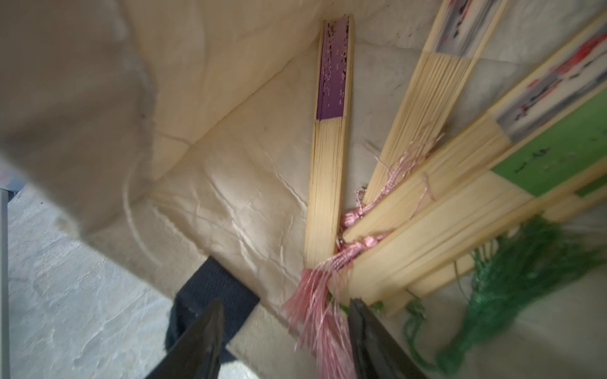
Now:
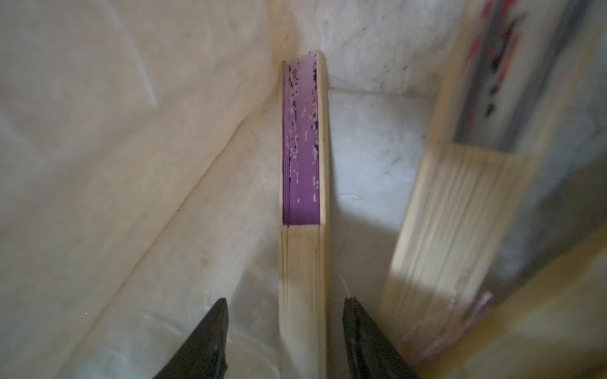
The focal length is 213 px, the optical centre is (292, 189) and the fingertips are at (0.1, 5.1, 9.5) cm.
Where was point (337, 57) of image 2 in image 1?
[365, 24]
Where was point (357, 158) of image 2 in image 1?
[371, 86]
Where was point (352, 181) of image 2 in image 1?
[366, 101]
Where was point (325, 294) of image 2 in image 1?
[342, 158]
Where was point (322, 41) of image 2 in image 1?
[356, 11]
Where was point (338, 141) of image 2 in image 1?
[359, 75]
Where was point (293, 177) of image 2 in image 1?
[326, 91]
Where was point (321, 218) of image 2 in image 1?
[343, 113]
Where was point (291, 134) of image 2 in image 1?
[326, 65]
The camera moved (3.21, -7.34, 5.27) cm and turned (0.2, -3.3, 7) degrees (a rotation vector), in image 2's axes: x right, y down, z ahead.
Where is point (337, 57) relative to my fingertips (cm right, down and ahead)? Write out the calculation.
Same point in image 1: (365, 24)
Lens distortion: small, but non-square pixels can throw off triangulation
Estimated depth ≈ 13.5 cm
Right of the camera ≈ 2.9 cm
Down from the camera ≈ -7.8 cm
From the fingertips = (right, down, depth) - fingertips = (2.9, -7.8, 13.5) - (0.1, 5.1, 9.5) = (2.8, -12.9, 4.0) cm
Between the fingers? no
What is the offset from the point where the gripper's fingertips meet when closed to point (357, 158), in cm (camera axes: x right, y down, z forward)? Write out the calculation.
Same point in image 1: (371, 86)
Lens distortion: small, but non-square pixels can throw off triangulation
Estimated depth ≈ 12.7 cm
Right of the camera ≈ 3.9 cm
Down from the camera ≈ -1.7 cm
From the fingertips = (right, down, depth) - fingertips = (3.9, -1.7, 12.7) - (0.1, 5.1, 9.5) = (3.8, -6.8, 3.2) cm
Between the fingers? no
